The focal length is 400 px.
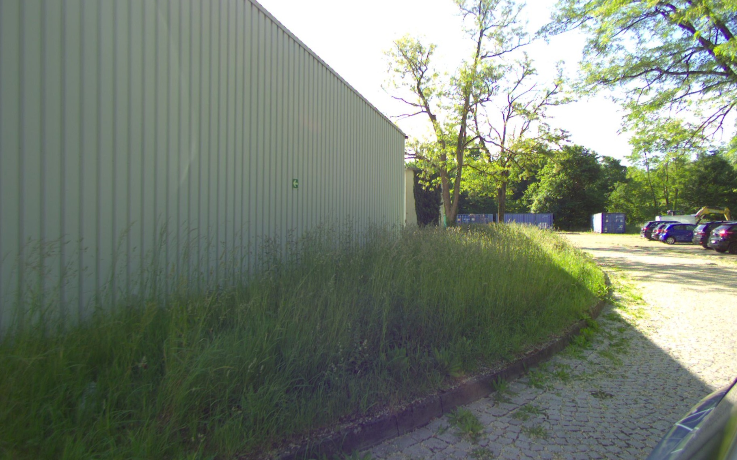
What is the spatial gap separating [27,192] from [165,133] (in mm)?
1787

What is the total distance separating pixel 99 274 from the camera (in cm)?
463

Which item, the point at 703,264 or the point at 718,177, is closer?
the point at 703,264

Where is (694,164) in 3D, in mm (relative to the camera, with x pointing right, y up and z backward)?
(46886, 9107, -58511)

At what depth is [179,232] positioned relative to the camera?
5.66 metres

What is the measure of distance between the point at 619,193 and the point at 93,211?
273 feet

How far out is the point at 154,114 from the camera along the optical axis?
17.1ft

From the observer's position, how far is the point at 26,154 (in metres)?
3.97

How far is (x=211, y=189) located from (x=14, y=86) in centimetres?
261

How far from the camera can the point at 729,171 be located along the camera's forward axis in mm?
54774

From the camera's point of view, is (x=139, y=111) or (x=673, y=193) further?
(x=673, y=193)

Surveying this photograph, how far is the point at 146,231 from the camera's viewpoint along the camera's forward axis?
517 cm

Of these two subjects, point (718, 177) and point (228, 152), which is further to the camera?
point (718, 177)

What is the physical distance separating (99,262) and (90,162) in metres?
1.10

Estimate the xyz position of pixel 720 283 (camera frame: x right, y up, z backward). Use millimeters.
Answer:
(8775, -1290, -10169)

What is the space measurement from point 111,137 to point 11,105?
0.98m

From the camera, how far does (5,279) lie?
379 cm

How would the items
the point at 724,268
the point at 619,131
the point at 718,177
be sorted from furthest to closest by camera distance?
the point at 718,177 → the point at 619,131 → the point at 724,268

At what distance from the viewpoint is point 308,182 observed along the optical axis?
8.63 m

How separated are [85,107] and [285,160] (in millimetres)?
3735

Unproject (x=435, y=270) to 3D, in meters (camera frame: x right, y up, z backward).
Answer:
(0.81, -0.47, -4.90)

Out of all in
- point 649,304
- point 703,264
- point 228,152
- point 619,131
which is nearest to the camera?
point 228,152

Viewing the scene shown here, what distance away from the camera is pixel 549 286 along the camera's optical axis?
7108mm
